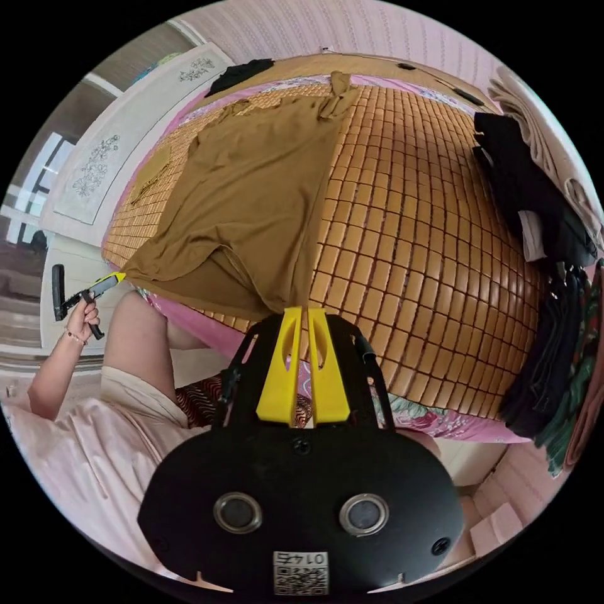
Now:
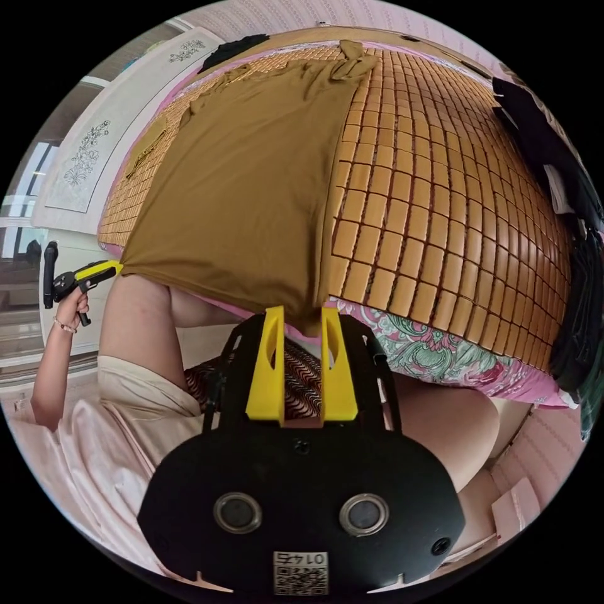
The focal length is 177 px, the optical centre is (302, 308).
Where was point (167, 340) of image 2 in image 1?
[163, 361]
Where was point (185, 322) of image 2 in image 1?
[180, 346]
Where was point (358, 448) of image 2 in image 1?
on the gripper
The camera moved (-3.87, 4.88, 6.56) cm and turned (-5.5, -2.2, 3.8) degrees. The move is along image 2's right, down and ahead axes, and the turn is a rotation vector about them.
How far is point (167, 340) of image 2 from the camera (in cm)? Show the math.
In image 1: (163, 361)
Lens distortion: too large to triangulate
Depth by eye ≈ 27.5 cm
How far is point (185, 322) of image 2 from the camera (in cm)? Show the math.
In image 1: (180, 346)
Lens distortion: too large to triangulate
Depth by eye ≈ 42.1 cm
